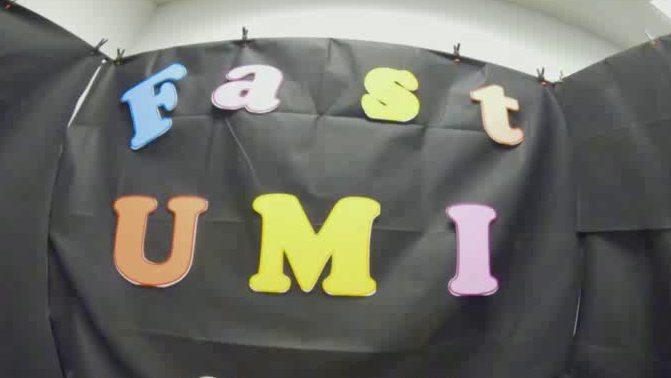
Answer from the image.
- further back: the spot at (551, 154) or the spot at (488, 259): spot at (551, 154)
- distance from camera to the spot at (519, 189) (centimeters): 95.1
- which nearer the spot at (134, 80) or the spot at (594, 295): spot at (594, 295)
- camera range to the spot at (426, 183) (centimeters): 95.0
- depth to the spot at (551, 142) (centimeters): 104.2
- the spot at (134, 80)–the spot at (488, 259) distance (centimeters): 150.0
